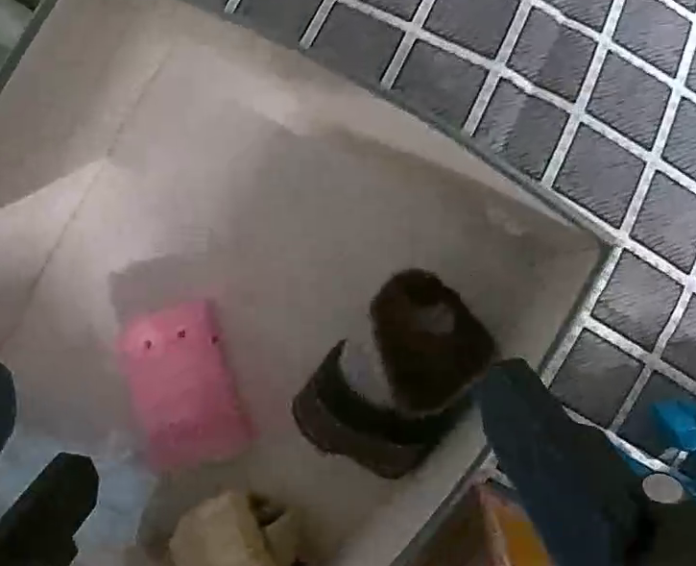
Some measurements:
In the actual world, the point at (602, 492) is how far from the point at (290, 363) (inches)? 7.4 inches.
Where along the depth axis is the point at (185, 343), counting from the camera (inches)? 9.7 inches.
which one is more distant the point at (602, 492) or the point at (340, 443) The point at (340, 443).
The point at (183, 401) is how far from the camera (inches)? 9.6 inches.
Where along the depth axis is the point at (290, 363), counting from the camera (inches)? 10.2 inches.
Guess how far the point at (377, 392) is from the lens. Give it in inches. 8.0 inches.
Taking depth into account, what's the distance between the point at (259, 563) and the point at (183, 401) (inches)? 3.0 inches.
